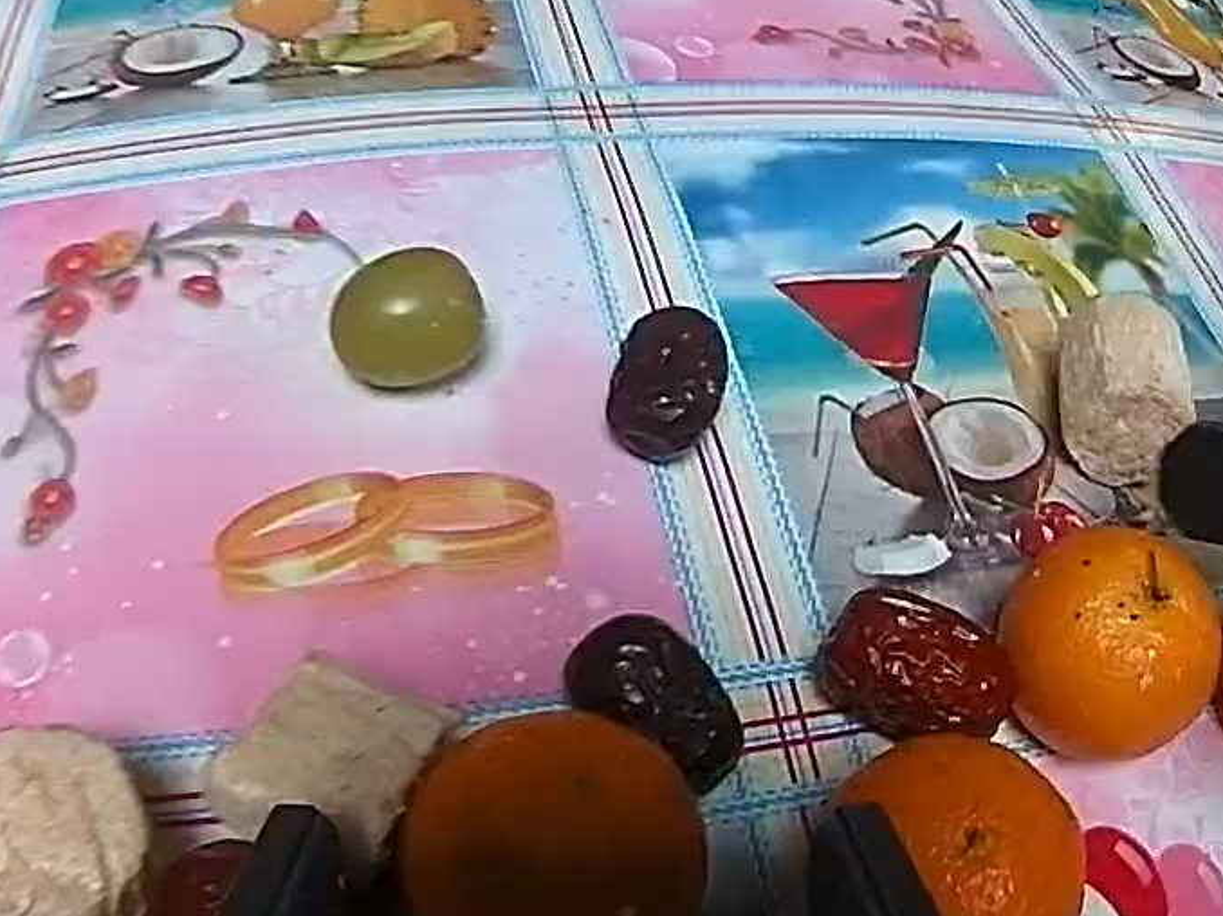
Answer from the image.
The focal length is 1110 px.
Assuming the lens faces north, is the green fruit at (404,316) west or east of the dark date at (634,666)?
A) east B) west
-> B
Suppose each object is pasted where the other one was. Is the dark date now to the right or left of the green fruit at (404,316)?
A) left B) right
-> A
